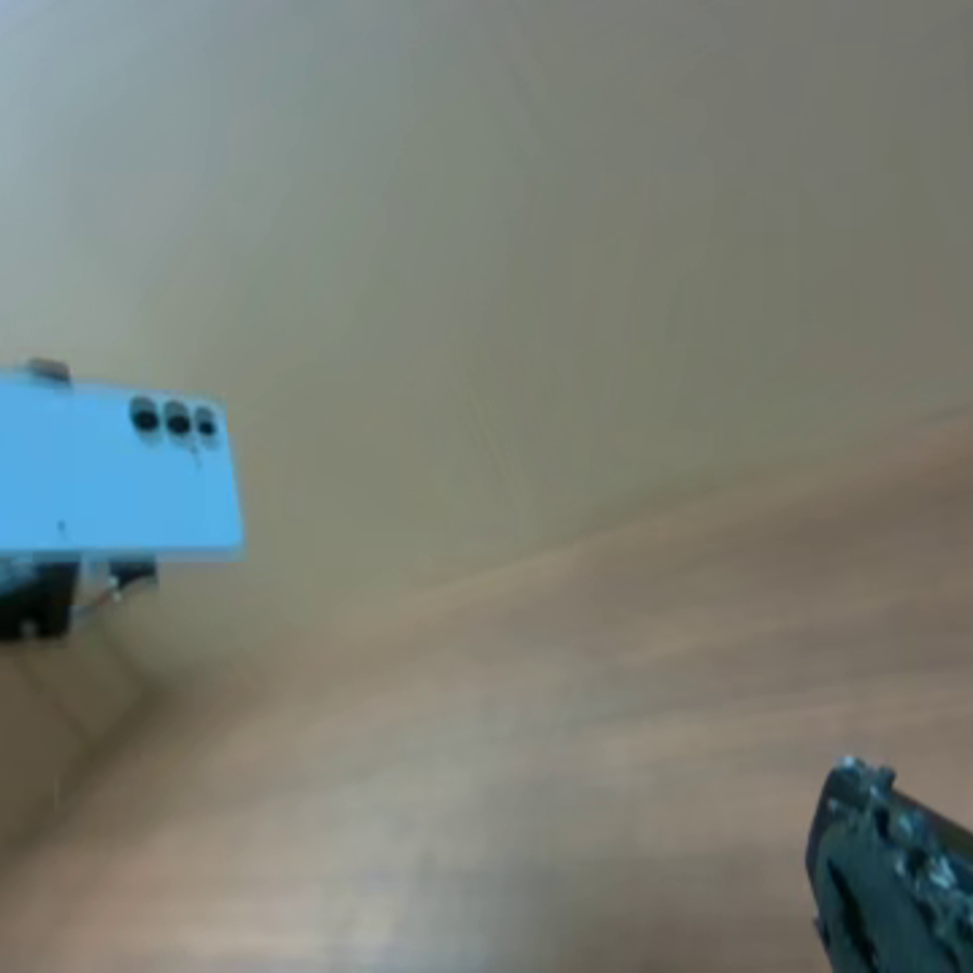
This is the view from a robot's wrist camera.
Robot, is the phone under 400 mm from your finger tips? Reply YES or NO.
YES.
